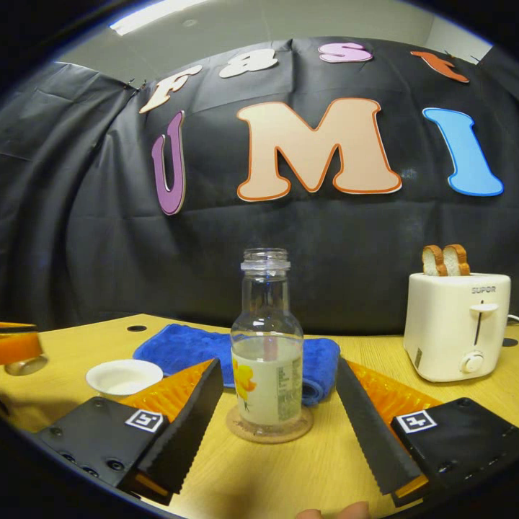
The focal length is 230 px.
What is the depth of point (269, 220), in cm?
51.9
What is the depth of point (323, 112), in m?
0.451
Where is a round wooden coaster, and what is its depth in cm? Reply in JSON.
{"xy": [238, 427], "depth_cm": 18.0}
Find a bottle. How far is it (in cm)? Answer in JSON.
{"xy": [267, 334], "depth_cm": 16.9}
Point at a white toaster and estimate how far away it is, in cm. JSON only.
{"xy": [455, 303], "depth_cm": 22.1}
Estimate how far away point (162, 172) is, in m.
0.578
